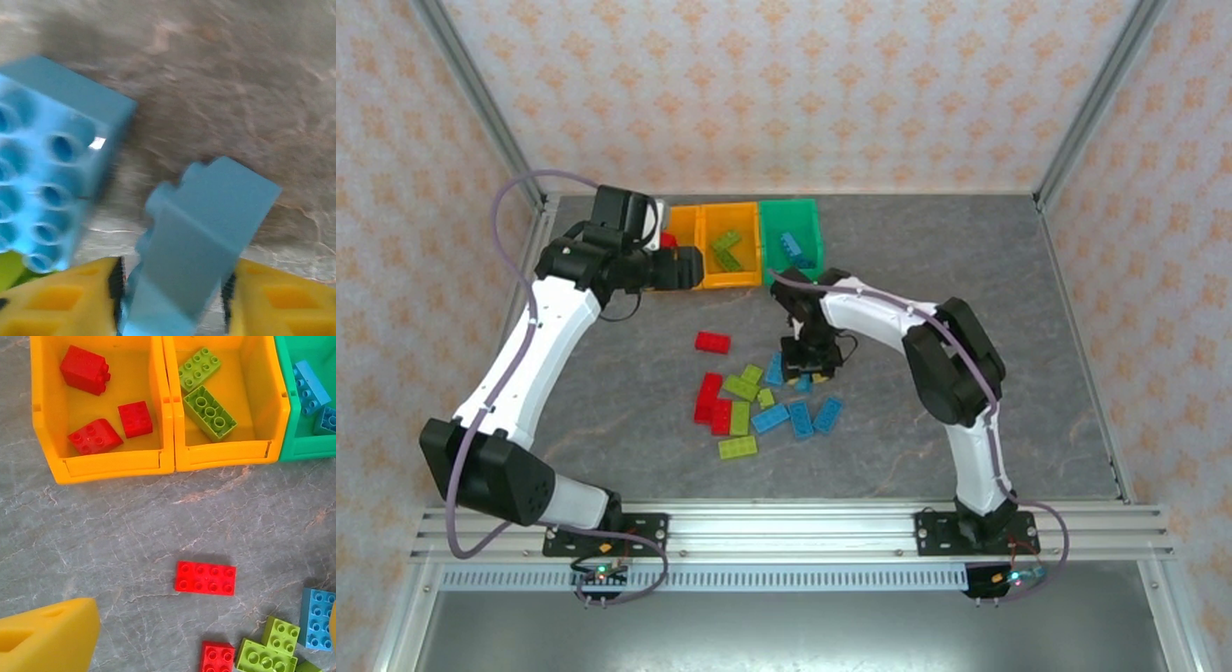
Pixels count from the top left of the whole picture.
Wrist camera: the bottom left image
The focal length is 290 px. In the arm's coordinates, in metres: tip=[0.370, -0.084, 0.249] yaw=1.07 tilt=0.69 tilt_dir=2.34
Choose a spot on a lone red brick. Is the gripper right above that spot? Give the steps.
Lone red brick: at (205, 577)
Spot straight below the gripper: (165, 579)
Gap right in the picture ≈ 0.040 m
Gap up in the picture ≈ 0.001 m
Picture right, in the arm's axes = (cos(yaw), sin(yaw)) = (cos(1.07), sin(1.07)) = (0.480, 0.877)
Picture up, in the arm's axes = (-sin(yaw), cos(yaw)) = (-0.877, 0.480)
Move = gap right × picture right + gap up × picture up = 0.040 × (0.480, 0.877) + 0.001 × (-0.877, 0.480) = (0.018, 0.036) m
Goal = tip + move = (0.370, -0.084) + (0.018, 0.036) = (0.388, -0.048) m
Distance to move = √(0.018² + 0.036²) = 0.040 m
Lined up (within 0.02 m)? 0.040 ≥ 0.02, so no
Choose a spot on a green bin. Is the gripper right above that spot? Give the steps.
Green bin: at (324, 445)
Spot straight below the gripper: (165, 579)
Gap right in the picture ≈ 0.178 m
Gap up in the picture ≈ 0.151 m
Picture right, in the arm's axes = (cos(yaw), sin(yaw)) = (cos(1.07), sin(1.07)) = (0.480, 0.877)
Picture up, in the arm's axes = (-sin(yaw), cos(yaw)) = (-0.877, 0.480)
Move = gap right × picture right + gap up × picture up = 0.178 × (0.480, 0.877) + 0.151 × (-0.877, 0.480) = (-0.047, 0.229) m
Goal = tip + move = (0.370, -0.084) + (-0.047, 0.229) = (0.323, 0.145) m
Distance to move = √((-0.047)² + 0.229²) = 0.234 m
Lined up (within 0.02 m)? 0.234 ≥ 0.02, so no
